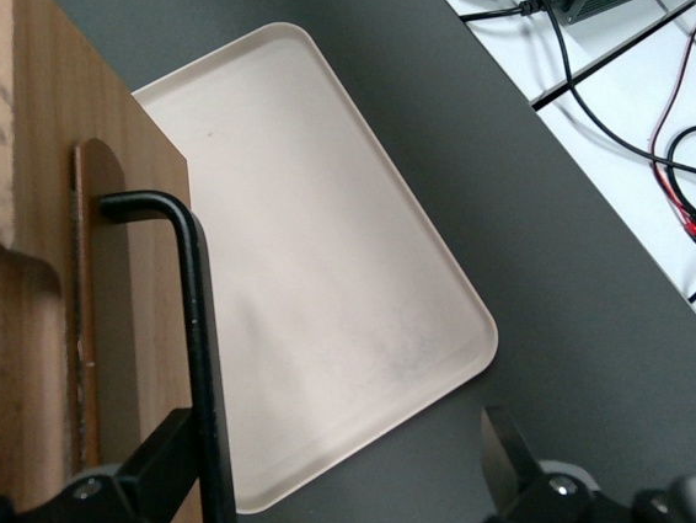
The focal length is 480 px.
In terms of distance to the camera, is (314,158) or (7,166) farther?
(314,158)

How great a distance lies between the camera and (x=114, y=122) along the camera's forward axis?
0.200 metres

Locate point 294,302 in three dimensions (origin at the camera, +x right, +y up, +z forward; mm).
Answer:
(-47, -36, 422)

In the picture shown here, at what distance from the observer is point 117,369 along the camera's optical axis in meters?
0.163

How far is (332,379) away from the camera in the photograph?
408 mm

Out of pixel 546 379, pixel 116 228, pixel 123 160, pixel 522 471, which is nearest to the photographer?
pixel 522 471

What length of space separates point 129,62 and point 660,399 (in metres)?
0.589

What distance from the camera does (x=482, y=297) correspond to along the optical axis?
421 millimetres

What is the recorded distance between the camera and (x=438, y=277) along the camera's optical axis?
1.392 ft

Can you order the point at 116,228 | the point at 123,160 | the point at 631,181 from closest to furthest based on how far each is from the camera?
the point at 116,228, the point at 123,160, the point at 631,181

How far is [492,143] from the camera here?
0.450 meters

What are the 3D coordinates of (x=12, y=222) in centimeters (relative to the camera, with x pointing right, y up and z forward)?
(-9.1, 1.1, 13.1)

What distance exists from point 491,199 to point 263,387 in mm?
265

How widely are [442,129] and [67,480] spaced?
408 mm

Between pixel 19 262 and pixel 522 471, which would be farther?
pixel 19 262

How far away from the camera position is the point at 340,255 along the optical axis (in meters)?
0.430

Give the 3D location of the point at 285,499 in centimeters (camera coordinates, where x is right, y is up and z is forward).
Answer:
(-5.0, -19.4, 39.0)

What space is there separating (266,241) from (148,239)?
228 mm

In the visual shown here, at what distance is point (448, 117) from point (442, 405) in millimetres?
270

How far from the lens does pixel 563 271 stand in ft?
1.390

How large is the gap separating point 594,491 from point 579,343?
35.1cm

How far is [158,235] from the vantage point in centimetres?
21.8
